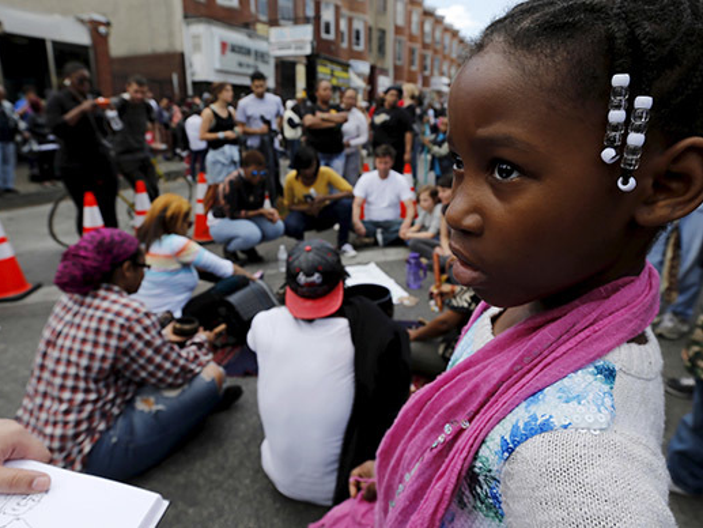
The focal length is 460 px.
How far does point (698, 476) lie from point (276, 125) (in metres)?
7.14

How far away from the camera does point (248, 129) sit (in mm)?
7181

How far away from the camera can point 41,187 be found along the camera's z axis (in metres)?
9.72

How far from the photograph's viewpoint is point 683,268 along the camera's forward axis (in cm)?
361

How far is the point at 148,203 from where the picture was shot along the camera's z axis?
6314mm

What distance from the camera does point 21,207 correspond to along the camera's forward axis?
27.5 feet

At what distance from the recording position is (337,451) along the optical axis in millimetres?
2076

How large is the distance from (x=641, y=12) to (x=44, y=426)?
245 centimetres

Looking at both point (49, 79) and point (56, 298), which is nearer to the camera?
point (56, 298)

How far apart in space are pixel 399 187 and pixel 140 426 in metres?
4.43

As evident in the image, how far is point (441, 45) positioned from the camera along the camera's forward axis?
45632 mm

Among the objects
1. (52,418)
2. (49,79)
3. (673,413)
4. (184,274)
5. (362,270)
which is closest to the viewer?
(52,418)

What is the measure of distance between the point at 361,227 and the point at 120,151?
11.5ft

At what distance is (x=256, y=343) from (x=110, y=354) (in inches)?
25.9

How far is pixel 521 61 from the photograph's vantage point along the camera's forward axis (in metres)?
0.64

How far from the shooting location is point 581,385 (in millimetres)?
667

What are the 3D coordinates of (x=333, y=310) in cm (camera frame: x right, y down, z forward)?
(-8, 21, 208)

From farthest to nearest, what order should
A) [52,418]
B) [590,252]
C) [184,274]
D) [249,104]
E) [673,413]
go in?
[249,104], [184,274], [673,413], [52,418], [590,252]

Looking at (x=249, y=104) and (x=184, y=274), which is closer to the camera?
(x=184, y=274)

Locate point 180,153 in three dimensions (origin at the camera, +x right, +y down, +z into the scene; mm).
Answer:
(-5279, -3399, 13845)

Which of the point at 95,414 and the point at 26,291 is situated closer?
the point at 95,414

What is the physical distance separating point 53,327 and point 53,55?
16.3m

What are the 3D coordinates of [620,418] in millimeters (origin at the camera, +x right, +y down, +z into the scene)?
(362, 209, 647)
